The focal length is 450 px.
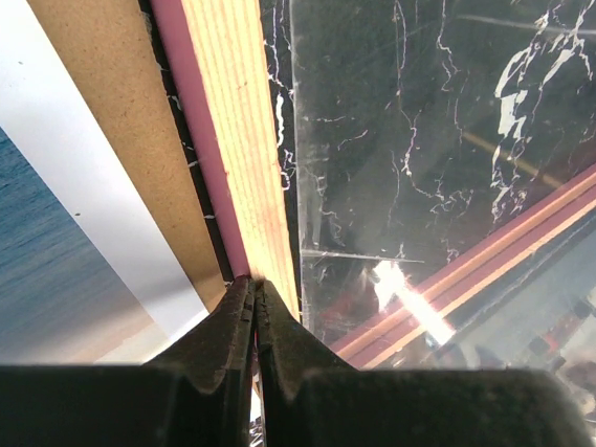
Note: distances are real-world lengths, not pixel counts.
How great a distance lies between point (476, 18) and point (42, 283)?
160 millimetres

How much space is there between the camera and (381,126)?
0.17 metres

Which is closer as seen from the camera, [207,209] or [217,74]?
[217,74]

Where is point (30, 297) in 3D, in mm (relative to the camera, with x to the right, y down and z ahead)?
(-70, 19, 113)

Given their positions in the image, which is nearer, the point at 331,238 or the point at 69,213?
the point at 69,213

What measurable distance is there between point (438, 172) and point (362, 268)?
5.9 centimetres

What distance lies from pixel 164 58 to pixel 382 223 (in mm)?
142

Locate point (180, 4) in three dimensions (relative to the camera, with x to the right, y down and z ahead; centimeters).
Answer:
(-2.2, -4.0, 8.2)

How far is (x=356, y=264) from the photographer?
0.22 meters

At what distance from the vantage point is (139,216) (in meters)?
0.12

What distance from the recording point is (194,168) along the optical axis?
0.385 feet

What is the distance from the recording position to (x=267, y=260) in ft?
0.45

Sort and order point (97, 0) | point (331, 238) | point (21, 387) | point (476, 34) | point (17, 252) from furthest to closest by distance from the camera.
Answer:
point (331, 238) → point (476, 34) → point (17, 252) → point (97, 0) → point (21, 387)

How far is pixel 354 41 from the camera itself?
0.436 ft

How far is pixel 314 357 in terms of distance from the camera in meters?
0.08

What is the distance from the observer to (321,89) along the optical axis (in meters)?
0.14

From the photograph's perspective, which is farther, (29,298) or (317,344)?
(29,298)

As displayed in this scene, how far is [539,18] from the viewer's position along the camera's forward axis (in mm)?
184

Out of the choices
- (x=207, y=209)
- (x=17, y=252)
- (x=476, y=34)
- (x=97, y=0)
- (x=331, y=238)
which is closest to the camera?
(x=97, y=0)

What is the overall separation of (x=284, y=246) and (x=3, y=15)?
0.09m

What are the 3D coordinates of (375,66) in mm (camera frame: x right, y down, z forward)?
(24, -49, 145)

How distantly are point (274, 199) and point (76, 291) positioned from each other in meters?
0.06
